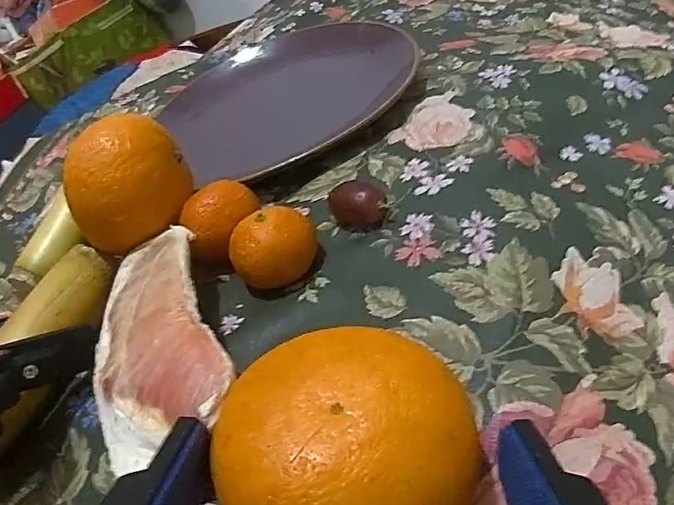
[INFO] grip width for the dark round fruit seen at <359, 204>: 0.9 inches
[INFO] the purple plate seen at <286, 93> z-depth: 12.3 inches
